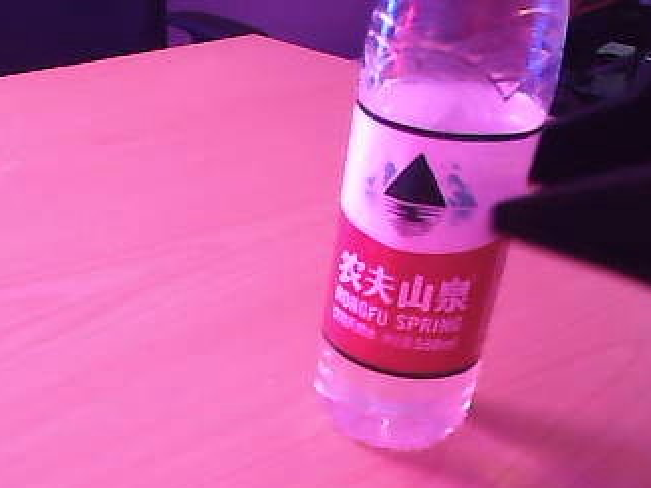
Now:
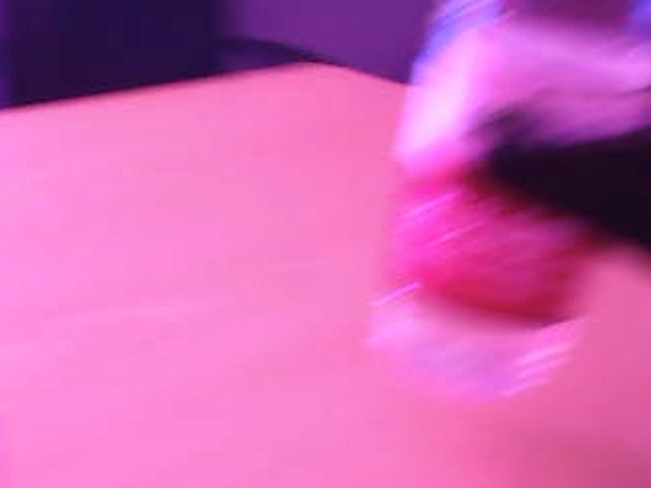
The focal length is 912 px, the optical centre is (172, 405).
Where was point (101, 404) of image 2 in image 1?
[17, 383]
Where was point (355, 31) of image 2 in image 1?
[289, 6]
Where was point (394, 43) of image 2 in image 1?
[328, 18]
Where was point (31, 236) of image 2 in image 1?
out of view
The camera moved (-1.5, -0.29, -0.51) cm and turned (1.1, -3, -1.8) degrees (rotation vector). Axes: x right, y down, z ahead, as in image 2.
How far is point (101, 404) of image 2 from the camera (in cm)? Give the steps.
Match in image 1: (17, 383)
Lens distortion: small
Corrected for the turn = (17, 383) rotated by (-1.1, 3, 1.8) degrees = (66, 397)
Parallax in x = 66 − 101 = -35 px
Pixels from centre = 66 − 172 = -106 px
Depth = (focal length × move right − pixels from centre × move ahead) ÷ parallax = (912 × (-1.5) − (-106) × (-0.51)) ÷ (-35) = (-1368 − 54.06) ÷ (-35) = -1422.06 ÷ (-35) = 40.6 cm
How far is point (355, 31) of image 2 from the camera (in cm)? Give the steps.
Match in image 1: (289, 6)
Lens distortion: small
Corrected for the turn = (289, 6) rotated by (-1.1, 3, 1.8) degrees = (349, 28)
Parallax in x = 349 − 355 = -6 px, too small to triangulate
Depth by eye ≈ 213.7 cm
